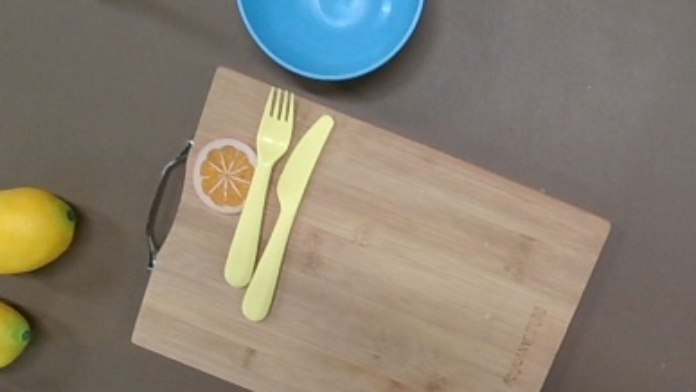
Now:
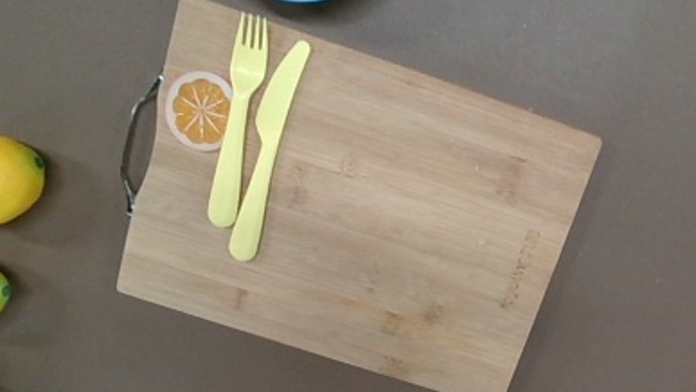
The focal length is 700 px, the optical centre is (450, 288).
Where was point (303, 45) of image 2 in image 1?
[326, 119]
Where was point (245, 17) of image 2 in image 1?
[274, 91]
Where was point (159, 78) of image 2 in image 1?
[190, 143]
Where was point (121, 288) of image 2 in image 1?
[135, 340]
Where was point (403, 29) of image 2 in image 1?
[423, 109]
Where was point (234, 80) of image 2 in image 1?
[260, 148]
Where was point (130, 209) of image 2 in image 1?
[151, 264]
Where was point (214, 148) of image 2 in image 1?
[236, 211]
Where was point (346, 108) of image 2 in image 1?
[363, 181]
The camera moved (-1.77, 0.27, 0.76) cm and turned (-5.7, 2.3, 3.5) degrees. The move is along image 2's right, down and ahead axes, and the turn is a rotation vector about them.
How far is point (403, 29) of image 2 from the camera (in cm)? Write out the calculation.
Same point in image 1: (423, 109)
Lens distortion: small
Without the rotation = (423, 109) rotated by (5.7, -2.3, -3.5) degrees = (380, 35)
Disparity in x = 380 - 403 = -23 px
Pixels from centre = 380 - 450 = -70 px
Depth = (focal length * move right - pixels from centre * move ahead) / disparity = (700 * (-1.77) - (-70) * 0.76) / (-23) = (-1239 - (-53.2)) / (-23) = -1185.8 / (-23) = 51.6 cm
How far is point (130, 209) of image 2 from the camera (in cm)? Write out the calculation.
Same point in image 1: (151, 264)
Lens distortion: small
Without the rotation = (151, 264) rotated by (5.7, -2.3, -3.5) degrees = (112, 212)
Disparity in x = 112 - 130 = -18 px
Pixels from centre = 112 - 450 = -338 px
Depth = (focal length * move right - pixels from centre * move ahead) / disparity = (700 * (-1.77) - (-338) * 0.76) / (-18) = (-1239 - (-256.88)) / (-18) = -982.12 / (-18) = 54.6 cm
